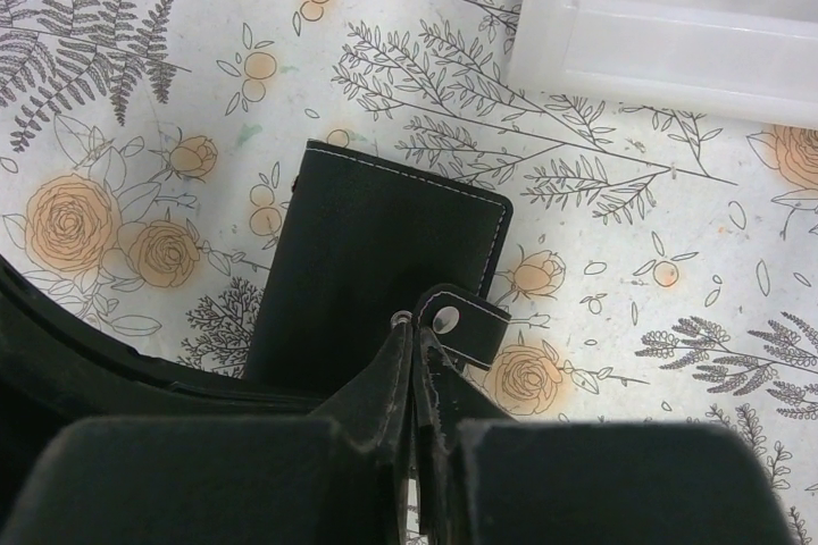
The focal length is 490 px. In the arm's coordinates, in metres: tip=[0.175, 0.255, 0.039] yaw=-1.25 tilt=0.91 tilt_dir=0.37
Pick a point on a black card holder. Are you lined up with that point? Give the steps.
Black card holder: pixel (392, 232)
Where the gripper would land if lowered vertically: (421, 330)
Offset right in the image ≈ -0.008 m
Offset up in the image ≈ 0.034 m
Image right, in the arm's axes = (cos(yaw), sin(yaw)) = (cos(-1.25), sin(-1.25)) = (0.315, -0.949)
Image up, in the arm's axes = (-sin(yaw), cos(yaw)) = (0.949, 0.315)
Move = offset right · image right + offset up · image up = -0.008 · (0.315, -0.949) + 0.034 · (0.949, 0.315) = (0.030, 0.018) m
New position = tip + move = (0.175, 0.255) + (0.030, 0.018) = (0.205, 0.273) m
Length of the move = √(0.030² + 0.018²) = 0.035 m
Lined up (within 0.02 m)? 0.035 ≥ 0.02, so no
